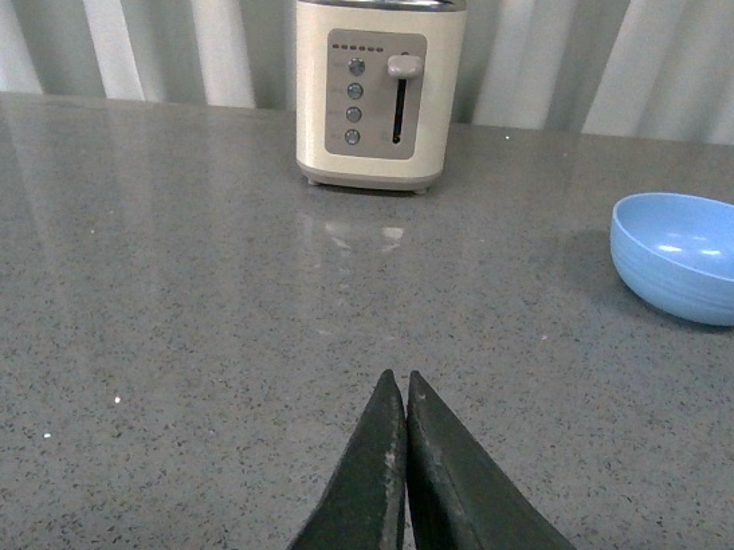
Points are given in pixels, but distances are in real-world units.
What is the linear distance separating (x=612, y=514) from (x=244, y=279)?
0.280 m

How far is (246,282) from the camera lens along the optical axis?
403 millimetres

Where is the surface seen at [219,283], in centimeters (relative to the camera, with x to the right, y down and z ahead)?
(-11.2, 0.7, 40.1)

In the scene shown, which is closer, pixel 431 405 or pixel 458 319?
pixel 431 405

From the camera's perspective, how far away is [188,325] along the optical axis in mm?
355

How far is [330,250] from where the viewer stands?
454 mm

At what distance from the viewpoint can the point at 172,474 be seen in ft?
0.837

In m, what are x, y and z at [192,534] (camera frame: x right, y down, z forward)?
(-0.077, 0.114, 0.230)

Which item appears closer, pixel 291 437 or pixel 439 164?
pixel 291 437

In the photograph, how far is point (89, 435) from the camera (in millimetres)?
271

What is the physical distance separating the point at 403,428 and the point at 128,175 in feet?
1.869

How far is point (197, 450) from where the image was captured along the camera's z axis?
0.881 ft

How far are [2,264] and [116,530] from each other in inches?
10.83

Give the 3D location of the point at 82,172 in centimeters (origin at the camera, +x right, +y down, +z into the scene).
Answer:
(-31.1, -11.2, 56.9)

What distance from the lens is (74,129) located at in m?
0.691

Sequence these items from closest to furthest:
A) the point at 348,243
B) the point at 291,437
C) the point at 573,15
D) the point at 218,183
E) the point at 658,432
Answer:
the point at 291,437, the point at 658,432, the point at 348,243, the point at 218,183, the point at 573,15

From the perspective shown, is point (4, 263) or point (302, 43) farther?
point (302, 43)

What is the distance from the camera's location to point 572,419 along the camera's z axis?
306 millimetres

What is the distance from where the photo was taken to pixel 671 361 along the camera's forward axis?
1.166ft

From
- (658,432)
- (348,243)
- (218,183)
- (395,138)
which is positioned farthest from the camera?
(218,183)

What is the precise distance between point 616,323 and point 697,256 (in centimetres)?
11.7

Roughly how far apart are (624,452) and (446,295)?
0.162m

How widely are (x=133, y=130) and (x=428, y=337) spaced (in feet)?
1.777
